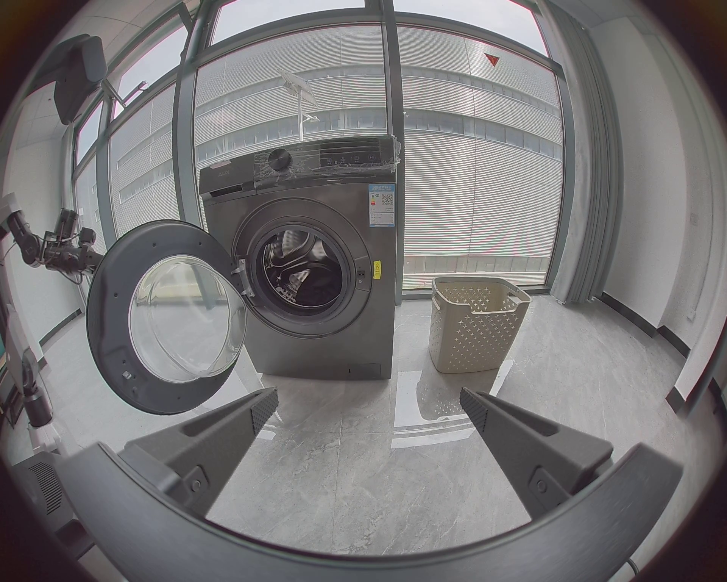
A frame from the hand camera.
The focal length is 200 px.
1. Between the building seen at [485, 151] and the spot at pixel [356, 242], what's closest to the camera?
spot at pixel [356, 242]
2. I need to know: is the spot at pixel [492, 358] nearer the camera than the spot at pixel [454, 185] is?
Yes
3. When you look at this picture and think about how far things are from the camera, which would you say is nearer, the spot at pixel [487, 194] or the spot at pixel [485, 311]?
spot at pixel [485, 311]
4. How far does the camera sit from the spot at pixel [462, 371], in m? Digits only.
0.764
